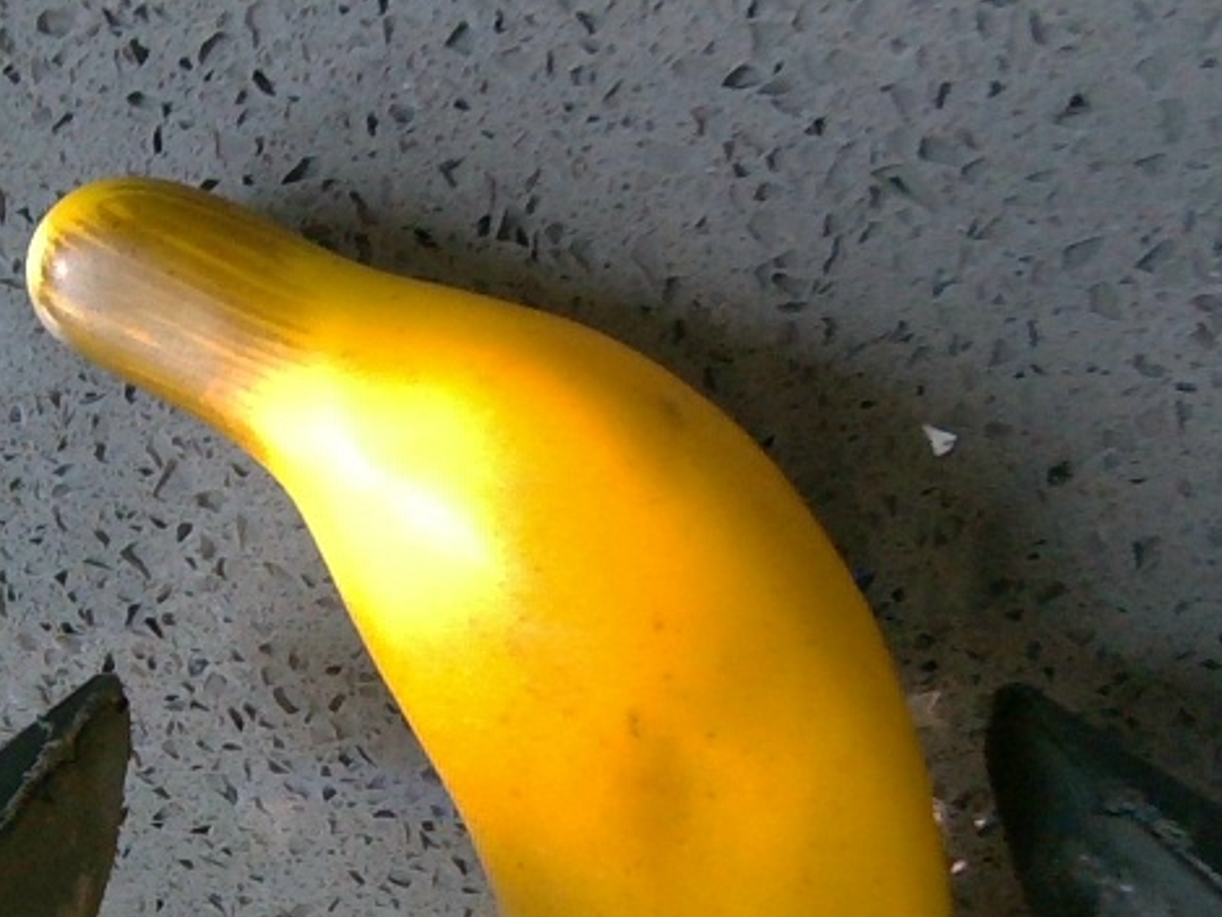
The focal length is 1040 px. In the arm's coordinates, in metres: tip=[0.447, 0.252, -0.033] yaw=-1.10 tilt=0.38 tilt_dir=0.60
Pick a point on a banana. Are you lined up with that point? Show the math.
Banana: pixel (621, 636)
Where the gripper would land: (556, 711)
Gap right in the image ~ 0.004 m
Gap up in the image ~ 0.015 m
Image right, in the arm's axes = (cos(yaw), sin(yaw)) = (cos(-1.10), sin(-1.10)) = (0.454, -0.891)
Image up, in the arm's axes = (-sin(yaw), cos(yaw)) = (0.891, 0.454)
Move = gap right * image right + gap up * image up = 0.004 * (0.454, -0.891) + 0.015 * (0.891, 0.454) = (0.015, 0.003) m
Target = tip + move = (0.447, 0.252) + (0.015, 0.003) = (0.462, 0.255) m
Length of the move = sqrt(0.015**2 + 0.003**2) = 0.015 m
Lined up (within 0.02 m)? 0.015 < 0.02, so yes
